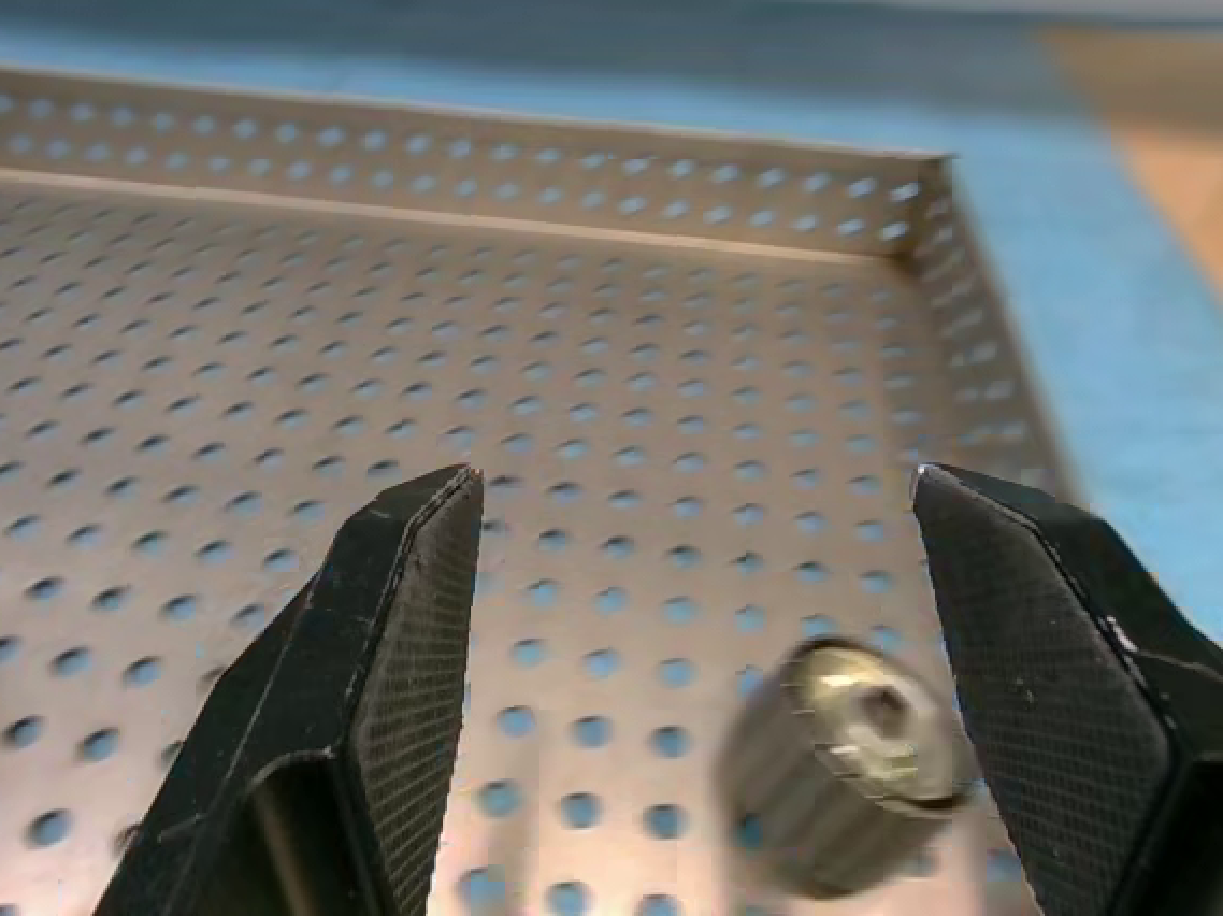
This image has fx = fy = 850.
Prompt: What distance separates the roller from the camera?
Response: 13.4 cm.

Prompt: Can I get the width of the roller?
Response: 4.0 cm.

